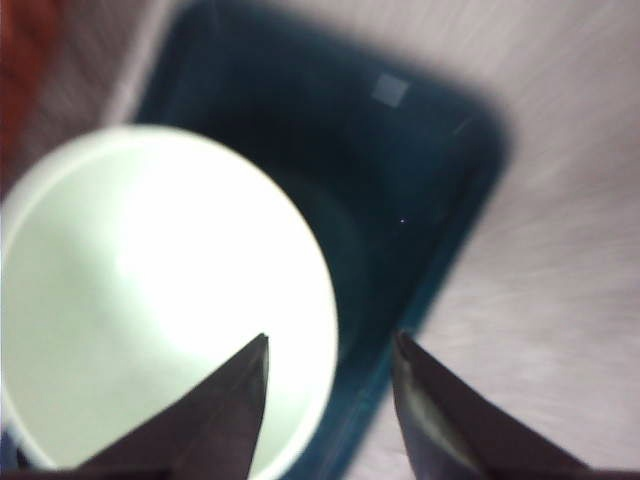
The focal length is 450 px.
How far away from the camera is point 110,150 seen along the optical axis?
152 mm

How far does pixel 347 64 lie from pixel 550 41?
0.083 meters

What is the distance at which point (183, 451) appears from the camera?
0.071m

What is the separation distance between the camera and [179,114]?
210 mm

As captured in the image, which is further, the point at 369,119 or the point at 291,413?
the point at 369,119

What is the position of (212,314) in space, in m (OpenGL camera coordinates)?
(-0.053, -0.035, -0.208)

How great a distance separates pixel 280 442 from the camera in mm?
154

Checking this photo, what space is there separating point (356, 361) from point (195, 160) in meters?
0.111

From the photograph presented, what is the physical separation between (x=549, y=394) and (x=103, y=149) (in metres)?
0.198

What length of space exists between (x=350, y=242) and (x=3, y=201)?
0.179 metres

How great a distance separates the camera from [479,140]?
0.186 m

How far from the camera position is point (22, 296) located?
171 millimetres

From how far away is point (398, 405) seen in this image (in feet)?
0.370

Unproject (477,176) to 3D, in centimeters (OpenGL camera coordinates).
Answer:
(6.1, 2.6, -18.6)

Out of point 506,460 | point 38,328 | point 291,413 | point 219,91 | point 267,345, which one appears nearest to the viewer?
point 506,460

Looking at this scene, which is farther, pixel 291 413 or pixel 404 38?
pixel 404 38

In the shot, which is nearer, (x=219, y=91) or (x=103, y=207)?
(x=103, y=207)

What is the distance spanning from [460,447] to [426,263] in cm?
12.5

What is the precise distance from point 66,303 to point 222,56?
12.5 cm

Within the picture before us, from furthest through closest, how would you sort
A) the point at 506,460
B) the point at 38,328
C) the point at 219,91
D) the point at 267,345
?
the point at 219,91, the point at 38,328, the point at 267,345, the point at 506,460

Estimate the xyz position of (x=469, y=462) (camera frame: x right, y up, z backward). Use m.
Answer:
(0.022, -0.035, -0.071)

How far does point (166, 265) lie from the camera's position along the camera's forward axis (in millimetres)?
202

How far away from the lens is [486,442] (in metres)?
0.073
